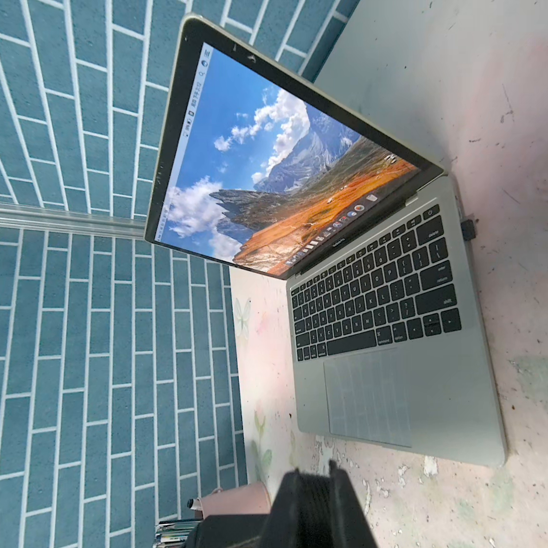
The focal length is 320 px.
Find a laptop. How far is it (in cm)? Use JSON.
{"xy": [296, 195], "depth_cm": 30.7}
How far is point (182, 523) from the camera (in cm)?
55.5
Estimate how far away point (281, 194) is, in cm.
30.6
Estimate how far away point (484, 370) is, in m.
0.243
